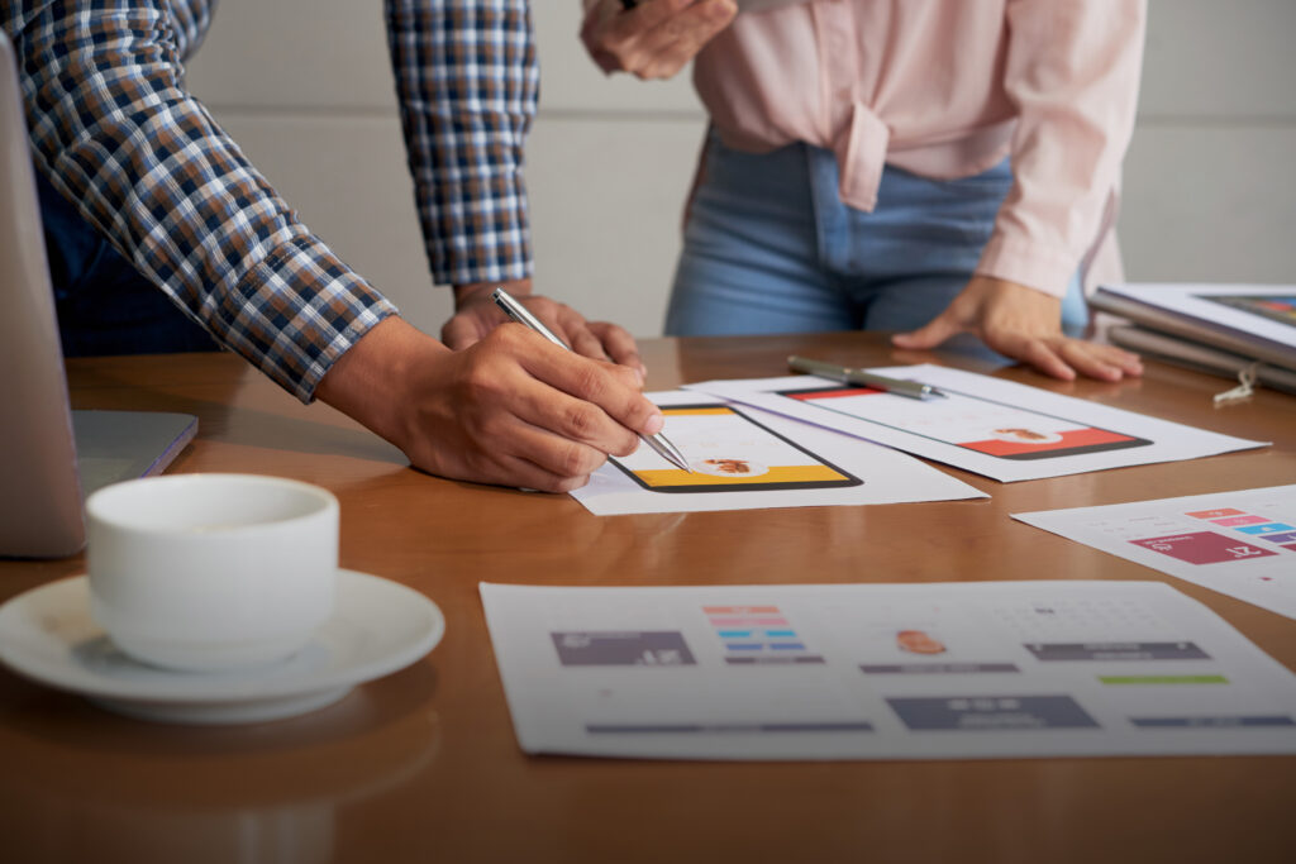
A grasp on the white coffee cup requires a jaw opening of about 8 cm.
As the crow flies, the white coffee cup located at column 210, row 568 to the silver pen located at column 554, row 339 is 36 cm.
Looking at the white coffee cup and the silver pen located at column 554, row 339, the camera sits closer to the white coffee cup.
